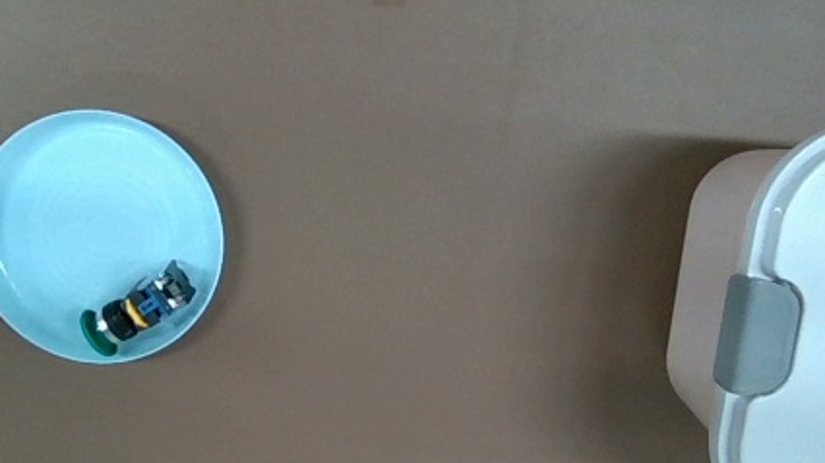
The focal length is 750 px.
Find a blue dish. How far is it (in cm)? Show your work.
Location: (53, 202)
Edge pixels: (94, 111), (94, 363)
Span in pixels = 363 - 111 = 252 px
Actual span ≈ 18.1 cm
Depth = focal length * actual span / span in pixels = 750 * 18.1 / 252 = 53.9 cm
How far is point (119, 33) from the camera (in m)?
0.526
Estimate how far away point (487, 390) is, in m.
0.566
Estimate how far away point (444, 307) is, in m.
0.556
